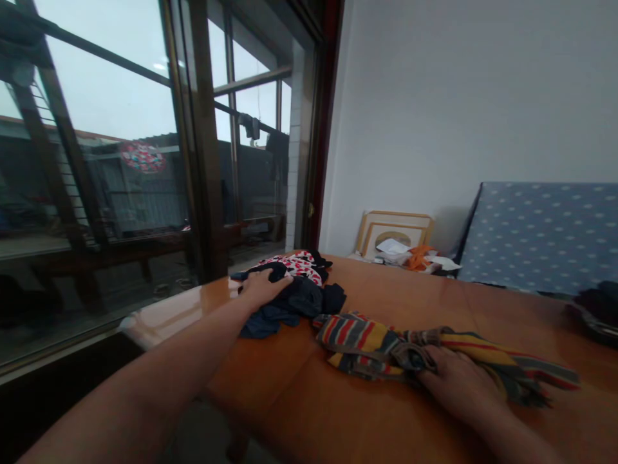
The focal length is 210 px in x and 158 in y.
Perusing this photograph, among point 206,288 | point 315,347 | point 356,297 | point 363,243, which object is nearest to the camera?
point 315,347

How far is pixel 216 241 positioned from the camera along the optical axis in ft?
2.812

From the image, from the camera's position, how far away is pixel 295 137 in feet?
4.902

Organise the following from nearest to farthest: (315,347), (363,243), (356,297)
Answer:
(315,347)
(356,297)
(363,243)

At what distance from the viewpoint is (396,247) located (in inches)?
60.19

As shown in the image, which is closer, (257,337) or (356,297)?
(257,337)

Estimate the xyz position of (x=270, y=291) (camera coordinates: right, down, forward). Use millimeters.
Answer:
(-81, 167, 424)

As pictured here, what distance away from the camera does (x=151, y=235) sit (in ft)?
3.827

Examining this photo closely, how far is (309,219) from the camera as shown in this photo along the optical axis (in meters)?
1.567

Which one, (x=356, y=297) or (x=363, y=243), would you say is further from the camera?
(x=363, y=243)

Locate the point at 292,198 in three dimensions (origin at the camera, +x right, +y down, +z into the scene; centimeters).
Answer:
(-13.3, -34.7, 163.3)

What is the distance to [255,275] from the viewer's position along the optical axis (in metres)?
0.474

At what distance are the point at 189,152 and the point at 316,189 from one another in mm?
888

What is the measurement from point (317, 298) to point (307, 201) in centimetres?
113.0

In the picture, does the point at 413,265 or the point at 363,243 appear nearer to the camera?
the point at 413,265

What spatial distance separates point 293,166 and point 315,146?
0.804 ft

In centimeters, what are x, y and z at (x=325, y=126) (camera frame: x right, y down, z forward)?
(10.4, -91.4, 138.4)

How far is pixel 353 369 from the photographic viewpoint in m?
0.339

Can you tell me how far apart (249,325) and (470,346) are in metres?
0.415

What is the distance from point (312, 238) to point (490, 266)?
3.658ft

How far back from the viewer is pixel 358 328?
395mm

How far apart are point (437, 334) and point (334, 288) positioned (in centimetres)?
30.6

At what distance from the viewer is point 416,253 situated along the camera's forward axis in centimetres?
135.6
